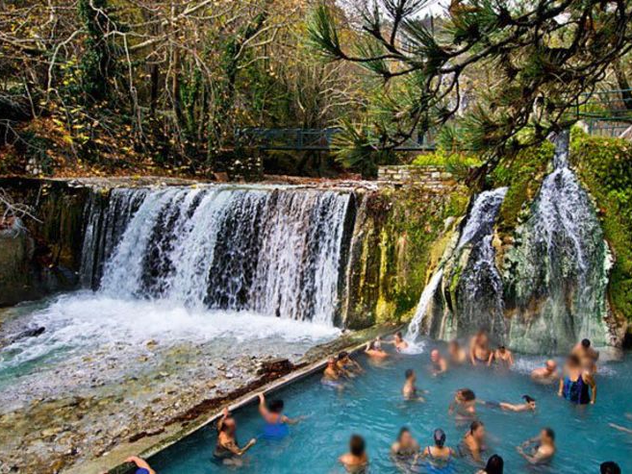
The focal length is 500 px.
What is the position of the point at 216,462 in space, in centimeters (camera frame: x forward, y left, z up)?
(448, 88, -202)

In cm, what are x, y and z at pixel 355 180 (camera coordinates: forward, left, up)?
(1675, -133, 191)

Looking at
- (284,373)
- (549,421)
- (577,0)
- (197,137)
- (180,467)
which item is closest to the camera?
(577,0)

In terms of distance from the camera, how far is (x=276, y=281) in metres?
9.14

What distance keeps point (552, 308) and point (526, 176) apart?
2.08 m

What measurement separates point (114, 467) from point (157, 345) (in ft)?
11.2

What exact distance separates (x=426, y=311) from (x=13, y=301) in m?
8.03

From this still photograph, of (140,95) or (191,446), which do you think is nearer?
(191,446)

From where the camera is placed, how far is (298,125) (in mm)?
19521

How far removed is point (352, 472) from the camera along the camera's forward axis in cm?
443

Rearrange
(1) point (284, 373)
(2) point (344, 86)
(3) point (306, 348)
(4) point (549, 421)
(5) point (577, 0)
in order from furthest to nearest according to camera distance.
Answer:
(2) point (344, 86) > (3) point (306, 348) > (1) point (284, 373) > (4) point (549, 421) > (5) point (577, 0)

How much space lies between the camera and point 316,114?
1943 centimetres

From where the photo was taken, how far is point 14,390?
6114 mm

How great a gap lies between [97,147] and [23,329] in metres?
7.08

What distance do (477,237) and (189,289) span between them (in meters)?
5.44

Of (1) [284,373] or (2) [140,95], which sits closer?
(1) [284,373]

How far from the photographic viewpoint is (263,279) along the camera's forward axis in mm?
9299

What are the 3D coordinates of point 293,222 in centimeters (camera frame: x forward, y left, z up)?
(918, 40, 26)

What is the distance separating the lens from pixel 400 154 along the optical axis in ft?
52.4

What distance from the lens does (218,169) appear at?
15.6 meters

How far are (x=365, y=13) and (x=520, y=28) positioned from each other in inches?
36.3

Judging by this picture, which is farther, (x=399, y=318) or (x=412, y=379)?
(x=399, y=318)

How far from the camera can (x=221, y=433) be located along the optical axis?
15.1ft
